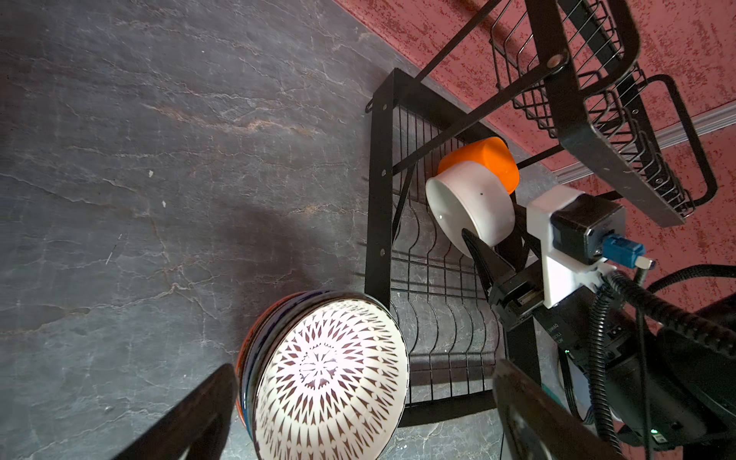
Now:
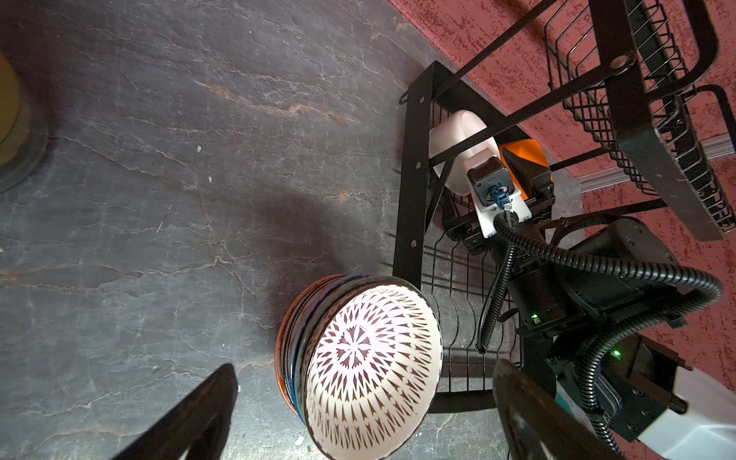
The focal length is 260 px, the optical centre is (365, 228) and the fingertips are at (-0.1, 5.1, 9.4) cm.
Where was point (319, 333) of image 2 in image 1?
[268, 358]
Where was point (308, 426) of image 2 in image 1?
[260, 458]
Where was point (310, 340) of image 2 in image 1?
[261, 367]
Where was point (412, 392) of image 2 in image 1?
[381, 408]
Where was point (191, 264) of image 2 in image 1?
[145, 294]
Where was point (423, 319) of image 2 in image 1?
[387, 332]
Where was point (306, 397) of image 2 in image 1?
[256, 428]
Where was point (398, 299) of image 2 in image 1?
[360, 313]
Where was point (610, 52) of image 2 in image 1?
[546, 52]
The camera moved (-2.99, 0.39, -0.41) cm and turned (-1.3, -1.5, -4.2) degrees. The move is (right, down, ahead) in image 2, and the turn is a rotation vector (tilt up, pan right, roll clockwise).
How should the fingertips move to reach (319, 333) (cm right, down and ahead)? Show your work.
Same point in image 1: (268, 358)
Lens distortion: small
Corrected for the turn = (268, 358) rotated by (1.3, 1.5, 4.2) degrees = (268, 342)
Shift in x = 268 − 319 = -51 px
Pixels from centre = 268 − 365 = -97 px
Depth = (focal length × move right − pixels from centre × move ahead) / shift = (260 × (-2.99) − (-97) × (-0.41)) / (-51) = (-777.4 − 39.77) / (-51) = -817.17 / (-51) = 16.0 cm
Right of the camera ≈ -2.8 cm
Down from the camera ≈ 6.1 cm
Offset = (right, down, depth) − fingertips = (-2.8, 6.1, 16.0) − (-0.1, 5.1, 9.4) = (-2.7, 1.0, 6.6) cm
Is that point where the fingertips would close? no
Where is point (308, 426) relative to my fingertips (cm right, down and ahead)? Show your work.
Same point in image 1: (260, 458)
Lens distortion: small
Corrected for the turn = (260, 458) rotated by (1.3, 1.5, 4.2) degrees = (254, 438)
Shift in x = 254 − 308 = -54 px
Pixels from centre = 254 − 365 = -111 px
Depth = (focal length × move right − pixels from centre × move ahead) / shift = (260 × (-2.99) − (-111) × (-0.41)) / (-54) = (-777.4 − 45.51) / (-54) = -822.91 / (-54) = 15.2 cm
Right of the camera ≈ -3.3 cm
Down from the camera ≈ 10.8 cm
Offset = (right, down, depth) − fingertips = (-3.3, 10.8, 15.2) − (-0.1, 5.1, 9.4) = (-3.2, 5.7, 5.8) cm
Is that point where the fingertips would close? no
